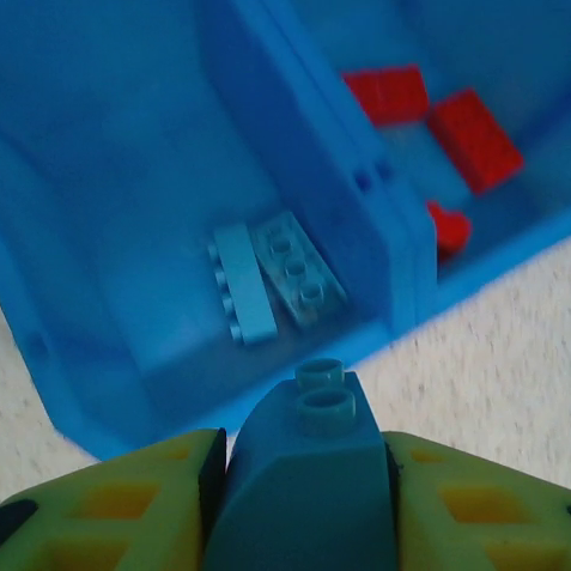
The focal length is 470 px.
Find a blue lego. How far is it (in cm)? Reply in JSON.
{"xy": [236, 268], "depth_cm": 25.8}
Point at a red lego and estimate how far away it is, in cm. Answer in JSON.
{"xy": [462, 122], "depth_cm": 30.1}
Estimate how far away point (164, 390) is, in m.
0.272
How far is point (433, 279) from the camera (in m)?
0.214
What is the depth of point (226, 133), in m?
0.310
